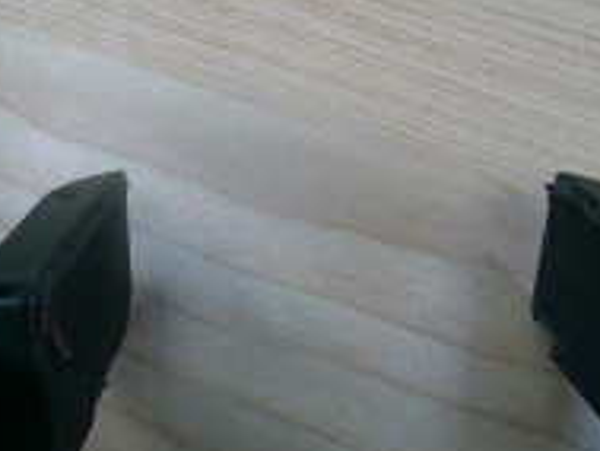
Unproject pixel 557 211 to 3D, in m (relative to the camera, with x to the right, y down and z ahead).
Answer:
(0.033, -0.002, 0.090)

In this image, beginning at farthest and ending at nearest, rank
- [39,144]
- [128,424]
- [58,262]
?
[39,144] > [128,424] > [58,262]

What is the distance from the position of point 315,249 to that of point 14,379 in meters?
0.059

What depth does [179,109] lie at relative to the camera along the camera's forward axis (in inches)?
4.97

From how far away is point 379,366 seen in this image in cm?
10.6

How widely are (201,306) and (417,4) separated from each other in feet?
0.251

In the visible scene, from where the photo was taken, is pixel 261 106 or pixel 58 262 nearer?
pixel 58 262

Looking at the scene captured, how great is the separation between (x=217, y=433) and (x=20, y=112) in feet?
0.225

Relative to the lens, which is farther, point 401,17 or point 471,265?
point 401,17

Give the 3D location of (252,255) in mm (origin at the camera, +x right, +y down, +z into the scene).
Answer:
(-8, 5, 114)

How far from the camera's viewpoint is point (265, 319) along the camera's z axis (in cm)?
10.9

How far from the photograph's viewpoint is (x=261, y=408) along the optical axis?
103mm

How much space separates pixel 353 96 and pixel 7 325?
0.272ft

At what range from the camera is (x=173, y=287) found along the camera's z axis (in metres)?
0.110

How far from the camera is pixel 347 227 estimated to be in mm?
117

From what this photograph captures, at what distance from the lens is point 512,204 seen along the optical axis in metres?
0.120

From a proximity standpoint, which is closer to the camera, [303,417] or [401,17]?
[303,417]

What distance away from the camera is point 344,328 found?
109mm

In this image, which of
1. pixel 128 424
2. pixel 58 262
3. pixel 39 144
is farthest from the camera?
pixel 39 144

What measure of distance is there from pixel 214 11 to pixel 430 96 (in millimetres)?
47

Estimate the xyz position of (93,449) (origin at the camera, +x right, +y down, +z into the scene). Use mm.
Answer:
(-30, 32, 99)

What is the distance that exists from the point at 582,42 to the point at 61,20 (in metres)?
0.104

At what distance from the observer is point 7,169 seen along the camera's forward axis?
11.9 cm
